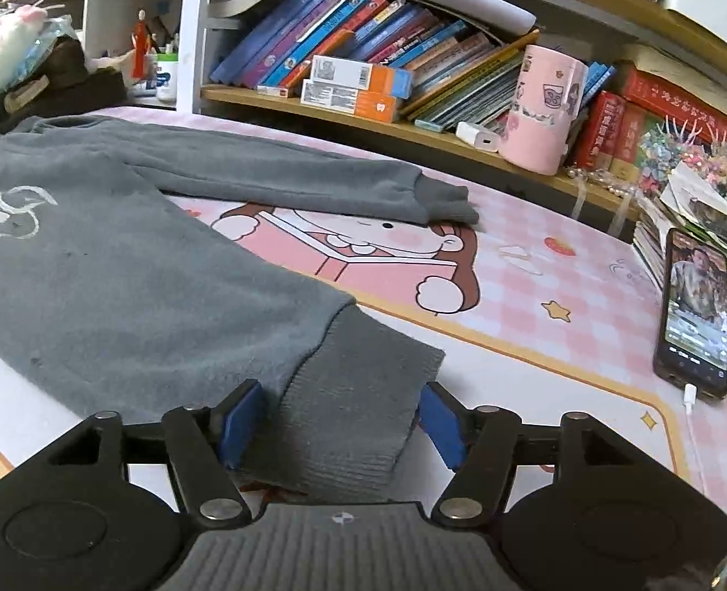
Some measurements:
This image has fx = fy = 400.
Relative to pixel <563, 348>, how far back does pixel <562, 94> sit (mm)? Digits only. 169
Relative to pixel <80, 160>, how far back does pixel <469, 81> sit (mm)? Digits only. 230
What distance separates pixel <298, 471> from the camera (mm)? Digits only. 120
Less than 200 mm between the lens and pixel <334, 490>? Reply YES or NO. YES
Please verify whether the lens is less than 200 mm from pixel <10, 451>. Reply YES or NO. YES
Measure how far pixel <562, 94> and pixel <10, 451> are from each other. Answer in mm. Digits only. 589
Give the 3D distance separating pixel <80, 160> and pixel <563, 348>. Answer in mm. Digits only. 422
